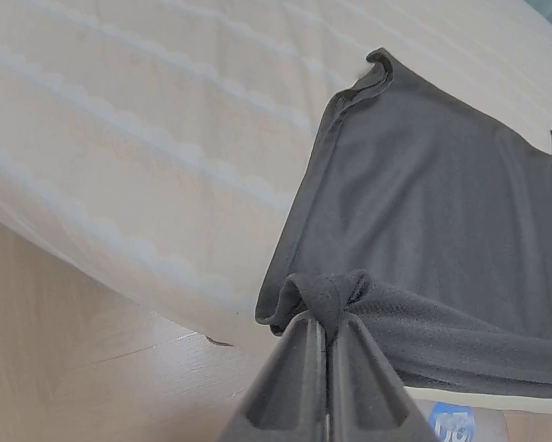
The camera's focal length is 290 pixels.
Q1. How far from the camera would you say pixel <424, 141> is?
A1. 26.8 centimetres

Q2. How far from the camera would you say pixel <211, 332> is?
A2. 22.4 centimetres

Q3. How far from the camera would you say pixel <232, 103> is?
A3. 23.7 centimetres

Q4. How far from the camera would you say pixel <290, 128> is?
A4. 24.3 centimetres

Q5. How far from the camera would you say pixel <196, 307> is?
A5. 20.6 centimetres

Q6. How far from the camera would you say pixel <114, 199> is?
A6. 19.8 centimetres

